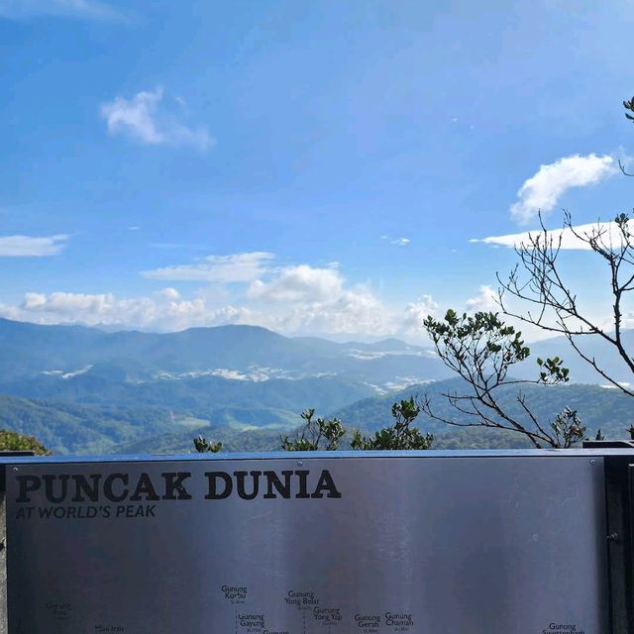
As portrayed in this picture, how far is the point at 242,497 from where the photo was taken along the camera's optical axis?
2092 millimetres

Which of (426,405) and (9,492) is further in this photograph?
(426,405)

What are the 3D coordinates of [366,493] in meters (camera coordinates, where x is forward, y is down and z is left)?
(2.08, 0.63, -0.17)

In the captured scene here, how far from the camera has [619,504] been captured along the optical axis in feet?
6.80

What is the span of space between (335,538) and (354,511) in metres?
0.11

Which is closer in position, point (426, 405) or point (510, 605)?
point (510, 605)

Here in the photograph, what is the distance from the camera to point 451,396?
8156 millimetres

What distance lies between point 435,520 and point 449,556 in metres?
0.13

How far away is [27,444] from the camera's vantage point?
890 centimetres

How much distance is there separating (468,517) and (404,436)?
5299 millimetres

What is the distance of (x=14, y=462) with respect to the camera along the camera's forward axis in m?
2.10

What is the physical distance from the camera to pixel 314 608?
2.04m

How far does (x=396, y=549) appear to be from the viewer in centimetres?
206

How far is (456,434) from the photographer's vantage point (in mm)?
35688

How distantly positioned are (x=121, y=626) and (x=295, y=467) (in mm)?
812

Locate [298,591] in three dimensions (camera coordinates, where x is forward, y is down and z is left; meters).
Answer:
(2.04, 0.95, 0.06)

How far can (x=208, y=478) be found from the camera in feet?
6.89

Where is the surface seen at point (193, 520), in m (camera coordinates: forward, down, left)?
(2.08, 0.72, 0.44)

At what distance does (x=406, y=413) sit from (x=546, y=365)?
1.97 meters

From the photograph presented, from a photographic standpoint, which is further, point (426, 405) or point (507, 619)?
point (426, 405)

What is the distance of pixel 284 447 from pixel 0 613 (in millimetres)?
5152
